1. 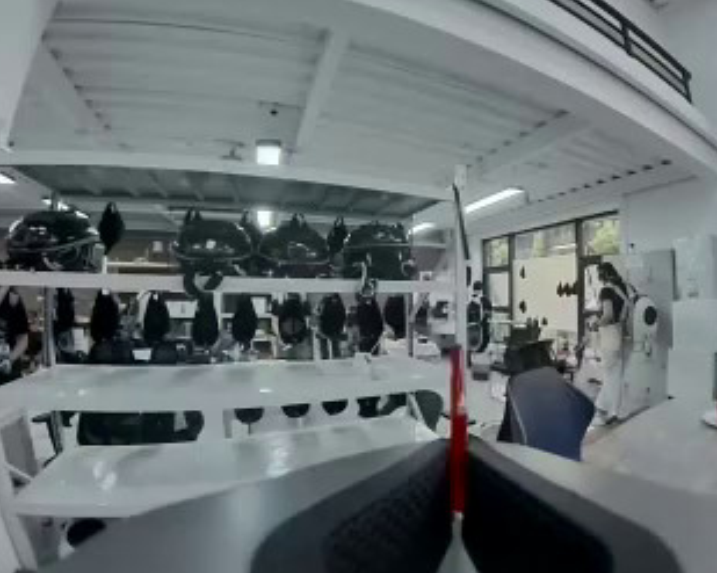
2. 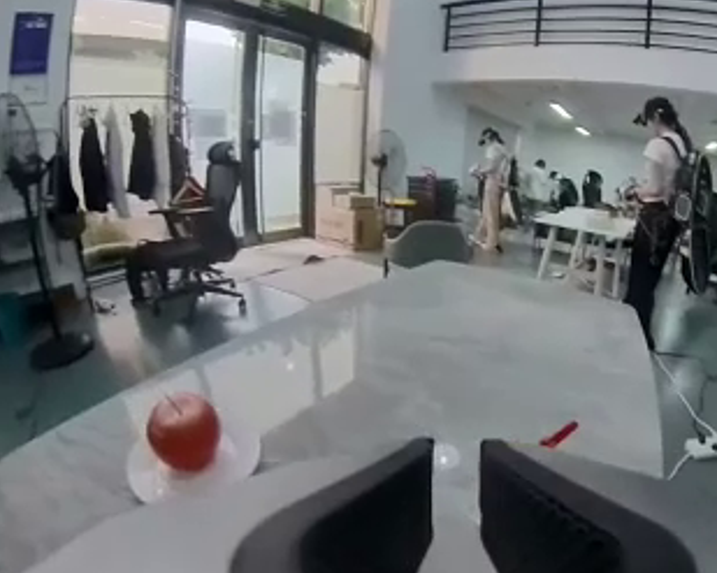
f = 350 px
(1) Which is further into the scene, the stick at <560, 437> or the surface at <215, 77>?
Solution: The surface at <215, 77> is further away.
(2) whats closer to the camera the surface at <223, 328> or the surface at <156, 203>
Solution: Closer: the surface at <223, 328>
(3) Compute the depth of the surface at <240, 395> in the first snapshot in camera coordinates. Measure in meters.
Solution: The surface at <240, 395> in the first snapshot sits about 1.31 meters away.
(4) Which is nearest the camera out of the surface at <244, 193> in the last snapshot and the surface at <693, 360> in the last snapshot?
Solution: Should be the surface at <693, 360> in the last snapshot.
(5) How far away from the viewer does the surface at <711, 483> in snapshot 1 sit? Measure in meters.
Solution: 0.39 meters or so.
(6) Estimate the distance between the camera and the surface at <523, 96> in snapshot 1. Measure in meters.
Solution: 2.29 meters or so.
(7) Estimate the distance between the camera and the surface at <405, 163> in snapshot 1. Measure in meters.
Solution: That's 3.84 meters.
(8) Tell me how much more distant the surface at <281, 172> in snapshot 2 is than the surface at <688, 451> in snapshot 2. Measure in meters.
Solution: 3.17 meters behind.
